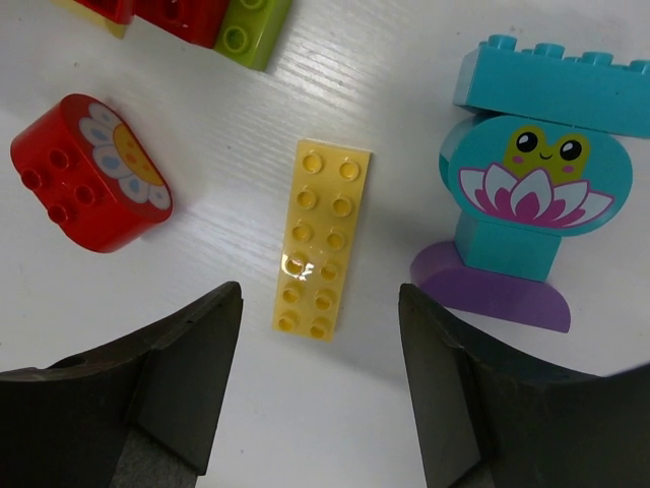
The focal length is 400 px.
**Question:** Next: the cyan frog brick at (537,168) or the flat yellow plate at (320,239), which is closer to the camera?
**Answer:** The cyan frog brick

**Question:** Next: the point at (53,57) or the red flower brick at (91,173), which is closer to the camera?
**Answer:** The red flower brick at (91,173)

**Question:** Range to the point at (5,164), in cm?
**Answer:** ~20.1 cm

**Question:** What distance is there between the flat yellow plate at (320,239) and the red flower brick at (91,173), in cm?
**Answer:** ~9.7 cm

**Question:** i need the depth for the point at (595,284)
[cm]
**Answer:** ~18.2 cm

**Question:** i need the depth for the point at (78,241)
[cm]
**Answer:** ~16.9 cm

